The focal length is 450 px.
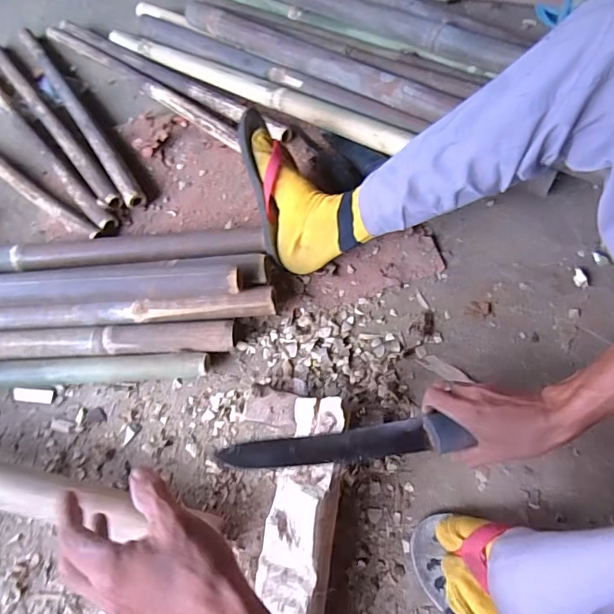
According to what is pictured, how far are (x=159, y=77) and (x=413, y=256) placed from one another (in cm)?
59.5

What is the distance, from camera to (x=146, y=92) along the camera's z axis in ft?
2.694

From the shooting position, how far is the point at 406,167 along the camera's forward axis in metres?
0.495

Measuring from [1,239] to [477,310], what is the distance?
73.5cm

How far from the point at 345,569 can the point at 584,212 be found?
56.1 centimetres

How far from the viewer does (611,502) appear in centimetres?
49.3

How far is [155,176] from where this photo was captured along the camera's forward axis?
2.414 ft

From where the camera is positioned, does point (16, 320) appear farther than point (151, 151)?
No

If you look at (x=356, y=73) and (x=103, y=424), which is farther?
(x=356, y=73)

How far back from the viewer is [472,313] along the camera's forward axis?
2.004 ft

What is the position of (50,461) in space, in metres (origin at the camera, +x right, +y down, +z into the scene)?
(-0.309, 0.184, 0.561)

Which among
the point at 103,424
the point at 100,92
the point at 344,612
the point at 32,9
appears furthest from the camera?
the point at 32,9

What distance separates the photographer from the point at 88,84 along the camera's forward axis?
0.868m

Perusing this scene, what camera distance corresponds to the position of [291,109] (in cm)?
74.5

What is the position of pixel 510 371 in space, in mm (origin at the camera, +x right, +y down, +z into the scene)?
(253, 76, 576)

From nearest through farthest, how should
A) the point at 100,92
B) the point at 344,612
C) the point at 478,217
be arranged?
the point at 344,612, the point at 478,217, the point at 100,92

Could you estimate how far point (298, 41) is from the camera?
75.9cm

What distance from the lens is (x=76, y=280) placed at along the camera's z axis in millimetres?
568

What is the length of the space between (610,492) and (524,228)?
0.345 meters

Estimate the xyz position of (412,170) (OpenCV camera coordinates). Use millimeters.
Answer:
(116, -152, 487)

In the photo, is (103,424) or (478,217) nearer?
(103,424)

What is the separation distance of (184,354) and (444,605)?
38.5 cm

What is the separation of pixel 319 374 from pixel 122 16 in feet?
3.128
